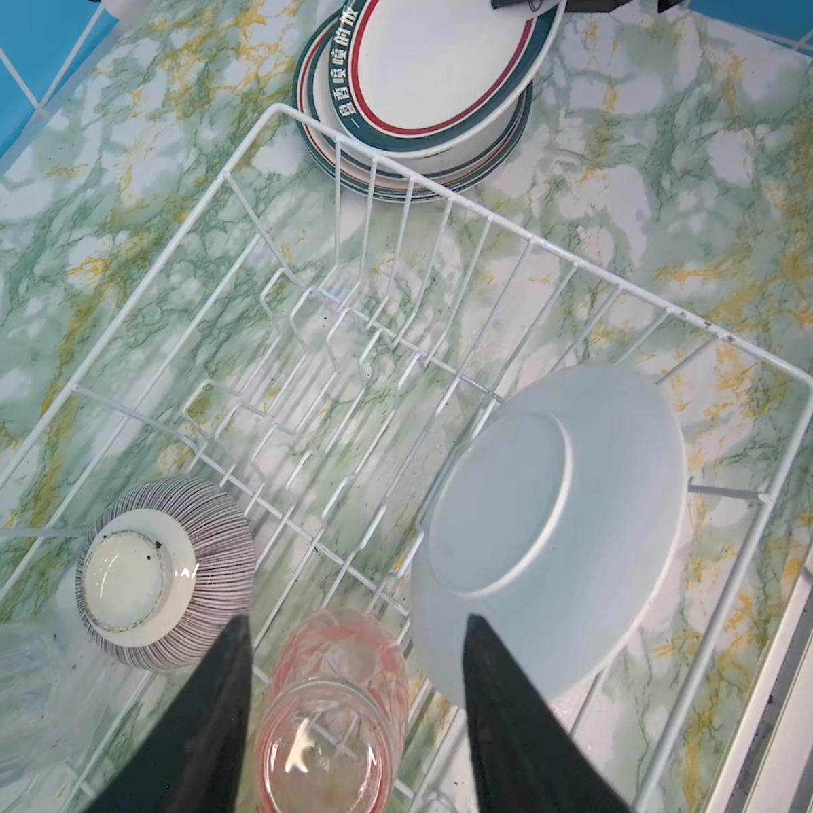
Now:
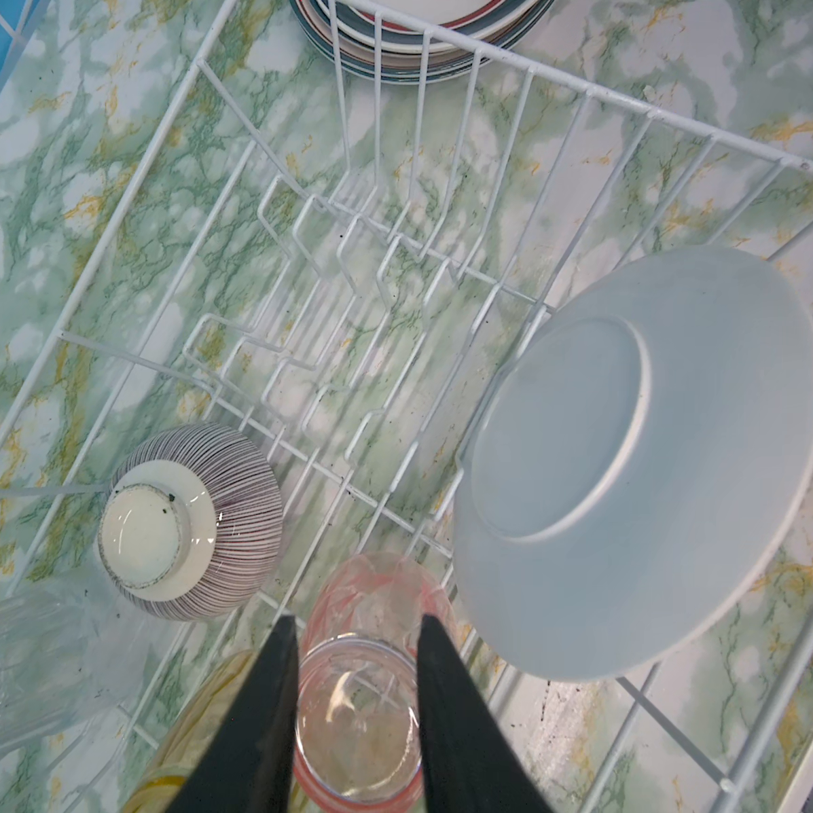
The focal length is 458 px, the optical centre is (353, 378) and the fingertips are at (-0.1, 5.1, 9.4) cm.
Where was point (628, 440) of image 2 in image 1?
[555, 514]
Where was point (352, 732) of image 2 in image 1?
[309, 785]
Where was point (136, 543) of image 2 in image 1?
[118, 587]
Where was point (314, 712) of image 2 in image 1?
[279, 752]
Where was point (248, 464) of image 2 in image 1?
[228, 517]
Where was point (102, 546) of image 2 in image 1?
[83, 589]
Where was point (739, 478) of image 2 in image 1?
[630, 547]
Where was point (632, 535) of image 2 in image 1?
[556, 590]
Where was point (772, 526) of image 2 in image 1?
[649, 584]
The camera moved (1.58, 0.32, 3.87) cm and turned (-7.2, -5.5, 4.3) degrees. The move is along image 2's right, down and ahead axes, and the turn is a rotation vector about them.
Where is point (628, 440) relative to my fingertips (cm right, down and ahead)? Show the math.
Same point in image 1: (555, 514)
Lens distortion: small
With the camera's turn undone = (555, 514) rotated by (7.2, 5.5, -4.3) degrees = (611, 441)
Parallax in x = 611 - 628 = -17 px
Pixels from centre = 611 - 353 = 258 px
Depth = (focal length * move right - pixels from centre * move ahead) / parallax = (458 * 1.58 - 258 * 3.87) / (-17) = (723.64 - 998.46) / (-17) = -274.82 / (-17) = 16.2 cm
Right of the camera = (x - centre x) * depth / focal length = (628 - 353) * 16.2 / 458 = 9.7 cm
Down from the camera = (y - centre y) * depth / focal length = (440 - 378) * 16.2 / 458 = 2.2 cm
From the fingertips = (right, down, depth) - fingertips = (9.7, 2.2, 16.2) - (-0.1, 5.1, 9.4) = (9.8, -2.9, 6.8) cm
Between the fingers? no
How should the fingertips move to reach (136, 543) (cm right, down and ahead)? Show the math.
Same point in image 1: (118, 587)
Lens distortion: small
With the camera's turn undone = (118, 587) rotated by (7.2, 5.5, -4.3) degrees = (193, 528)
Parallax in x = 193 - 136 = 57 px
Pixels from centre = 193 - 353 = -160 px
Depth = (focal length * move right - pixels from centre * move ahead) / parallax = (458 * 1.58 - (-160) * 3.87) / 57 = (723.64 - (-619.2)) / 57 = 1342.84 / 57 = 23.6 cm
Right of the camera ≈ -11.2 cm
Down from the camera ≈ 7.9 cm
From the fingertips = (right, down, depth) - fingertips = (-11.2, 7.9, 23.6) - (-0.1, 5.1, 9.4) = (-11.1, 2.8, 14.2) cm
Between the fingers? no
